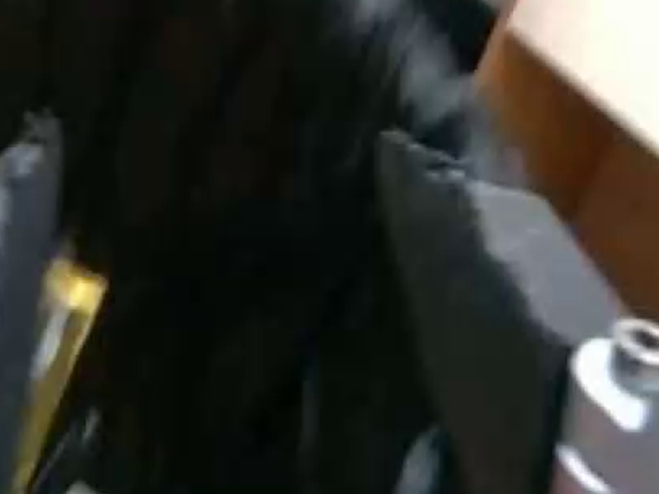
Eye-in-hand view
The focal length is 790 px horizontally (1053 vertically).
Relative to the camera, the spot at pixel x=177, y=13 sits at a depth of 26.1 cm.
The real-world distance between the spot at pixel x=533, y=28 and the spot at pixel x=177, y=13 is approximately 69.3 cm.
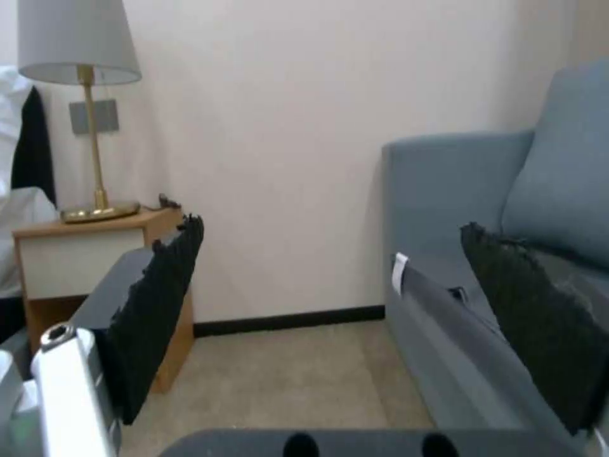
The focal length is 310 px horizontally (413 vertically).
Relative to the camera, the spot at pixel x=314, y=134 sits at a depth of 124.9 cm.
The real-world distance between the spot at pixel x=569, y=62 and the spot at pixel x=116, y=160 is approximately 185.1 cm.
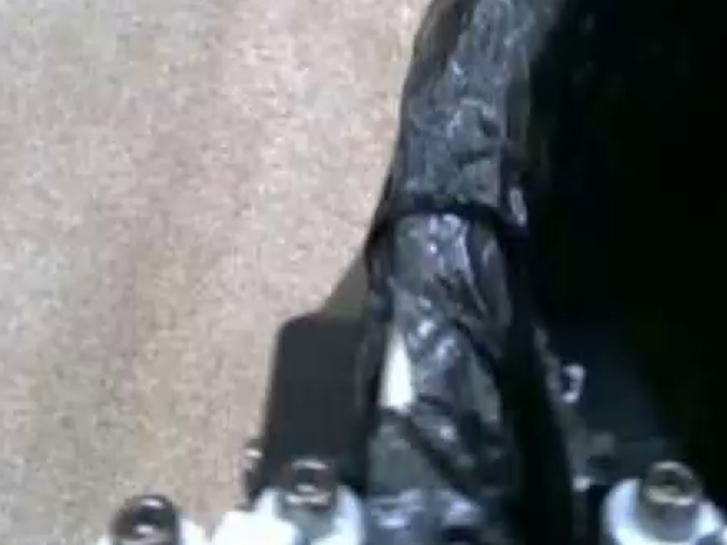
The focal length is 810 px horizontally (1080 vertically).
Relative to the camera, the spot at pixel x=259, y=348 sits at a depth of 35.0 cm.
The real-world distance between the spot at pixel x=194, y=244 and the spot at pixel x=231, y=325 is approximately 3.3 cm.
